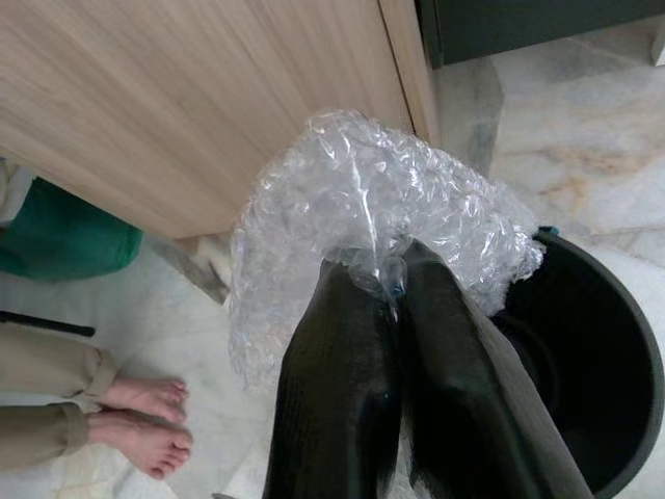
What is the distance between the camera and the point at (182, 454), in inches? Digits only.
31.1
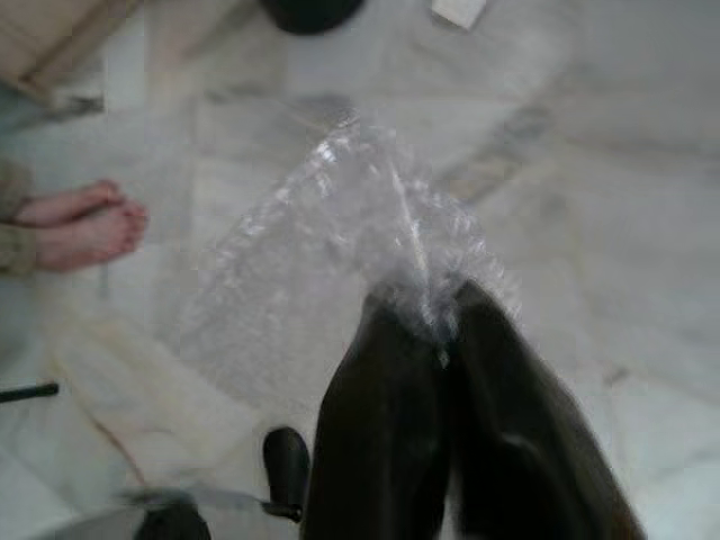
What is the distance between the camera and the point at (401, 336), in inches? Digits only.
2.7
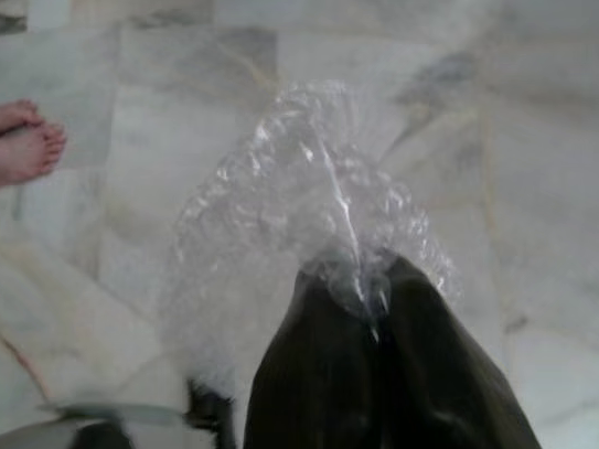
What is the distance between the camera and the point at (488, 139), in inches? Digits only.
27.4
